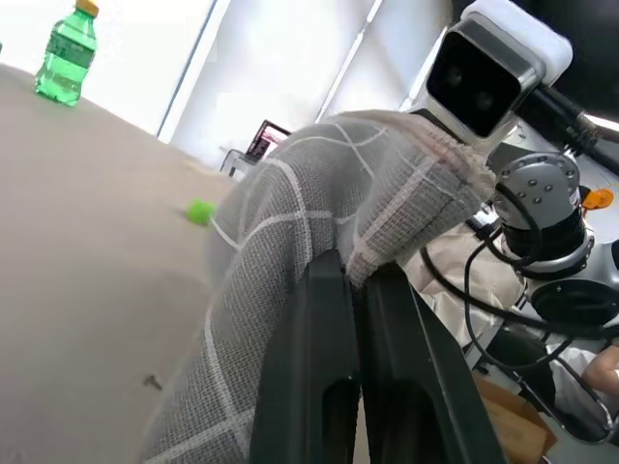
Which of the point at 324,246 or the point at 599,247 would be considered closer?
the point at 324,246

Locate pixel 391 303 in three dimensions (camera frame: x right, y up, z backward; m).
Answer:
(0.015, -0.013, -0.067)

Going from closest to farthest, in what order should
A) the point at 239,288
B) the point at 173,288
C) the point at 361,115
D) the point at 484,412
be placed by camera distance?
the point at 484,412
the point at 239,288
the point at 361,115
the point at 173,288

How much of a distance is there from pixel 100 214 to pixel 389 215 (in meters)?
0.272

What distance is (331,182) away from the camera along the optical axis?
10.6 centimetres

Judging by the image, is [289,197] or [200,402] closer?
[200,402]

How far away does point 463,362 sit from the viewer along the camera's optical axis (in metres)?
0.064

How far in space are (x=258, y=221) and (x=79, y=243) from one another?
0.181 meters

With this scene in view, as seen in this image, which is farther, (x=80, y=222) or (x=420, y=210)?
(x=80, y=222)

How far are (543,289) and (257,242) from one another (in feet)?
0.960

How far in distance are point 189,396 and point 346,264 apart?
1.68 inches

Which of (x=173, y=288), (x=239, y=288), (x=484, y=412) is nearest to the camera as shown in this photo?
(x=484, y=412)

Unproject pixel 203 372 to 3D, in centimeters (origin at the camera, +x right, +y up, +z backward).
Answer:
(-2.2, -2.9, -7.8)

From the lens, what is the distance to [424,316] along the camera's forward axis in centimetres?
6.6

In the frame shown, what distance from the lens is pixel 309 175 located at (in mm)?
108

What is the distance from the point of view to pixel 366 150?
0.112 m

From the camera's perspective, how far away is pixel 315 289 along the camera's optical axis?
0.231ft

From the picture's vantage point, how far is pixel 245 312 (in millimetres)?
84

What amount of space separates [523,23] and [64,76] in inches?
26.05

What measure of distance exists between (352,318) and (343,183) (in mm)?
49

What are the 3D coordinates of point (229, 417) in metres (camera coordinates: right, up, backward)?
(-0.015, -0.036, -0.072)

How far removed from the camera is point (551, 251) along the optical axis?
277mm

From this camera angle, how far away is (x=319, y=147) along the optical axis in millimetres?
126
